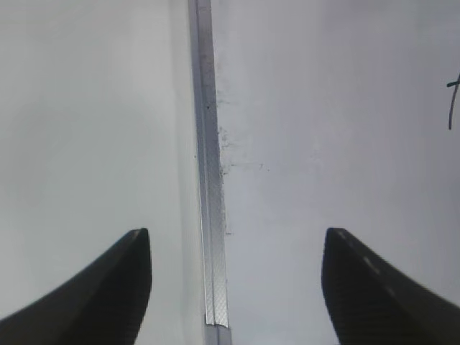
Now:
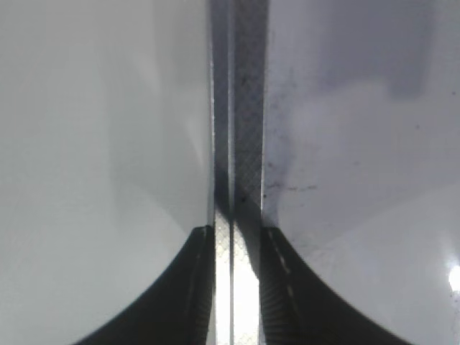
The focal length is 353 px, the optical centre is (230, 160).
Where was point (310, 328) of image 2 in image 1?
on the gripper
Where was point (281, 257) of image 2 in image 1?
on the gripper
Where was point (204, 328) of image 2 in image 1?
on the gripper
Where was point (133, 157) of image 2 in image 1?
[163, 95]
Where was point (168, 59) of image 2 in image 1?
[178, 55]
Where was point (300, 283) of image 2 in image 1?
on the gripper
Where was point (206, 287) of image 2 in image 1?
on the gripper
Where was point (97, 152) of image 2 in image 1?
[149, 93]
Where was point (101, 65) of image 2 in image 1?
[153, 58]
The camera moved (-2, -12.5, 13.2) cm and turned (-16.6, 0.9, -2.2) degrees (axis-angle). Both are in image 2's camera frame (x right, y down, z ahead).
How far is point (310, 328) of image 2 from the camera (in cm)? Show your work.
Same point in image 1: it moves with the camera, so can't triangulate
Depth ~ 6.5 cm
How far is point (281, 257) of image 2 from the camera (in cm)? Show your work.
Same point in image 1: it moves with the camera, so can't triangulate
Depth ~ 9.5 cm
